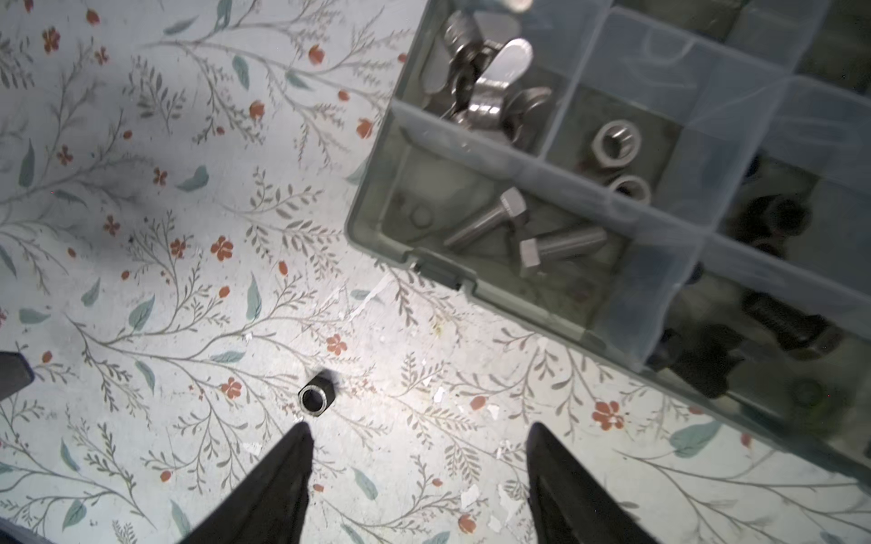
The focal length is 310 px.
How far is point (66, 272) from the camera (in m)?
0.239
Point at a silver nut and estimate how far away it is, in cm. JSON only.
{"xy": [615, 144], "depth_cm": 17.8}
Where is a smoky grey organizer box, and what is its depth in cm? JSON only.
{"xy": [721, 99], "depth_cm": 14.2}
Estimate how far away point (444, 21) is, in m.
0.153
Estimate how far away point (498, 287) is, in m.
0.193
